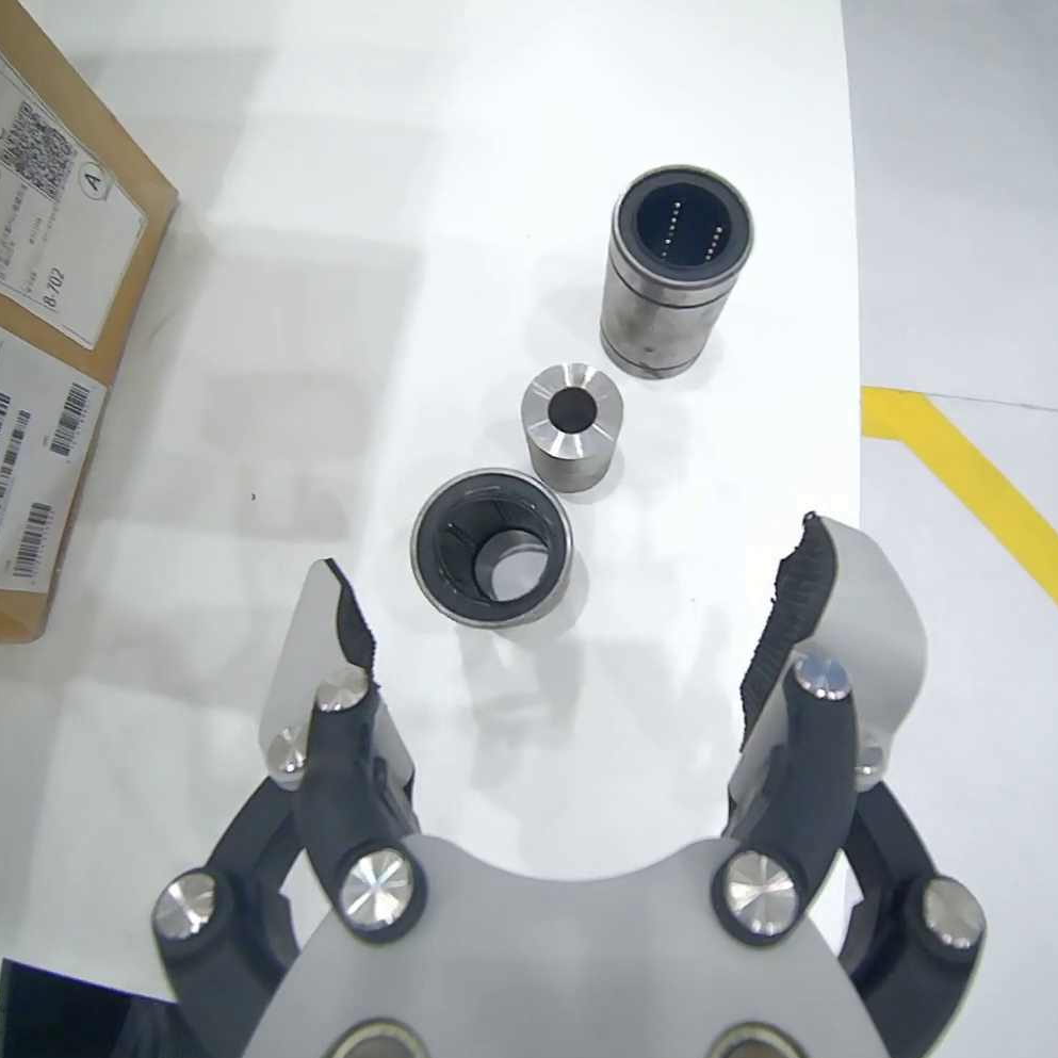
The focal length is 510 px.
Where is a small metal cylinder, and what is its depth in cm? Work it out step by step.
Location: (682, 224)
Edges: (665, 377), (689, 166)
Size in pixels = sqrt((689 - 665)^2 + (377 - 166)^2) = 212 px
Actual size: about 8.1 cm
Distance = focal length * actual size / size in pixels = 510 * 8.1 / 212 = 19.5 cm
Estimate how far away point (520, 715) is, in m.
0.218
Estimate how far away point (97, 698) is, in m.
0.212
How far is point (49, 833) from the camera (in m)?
0.201
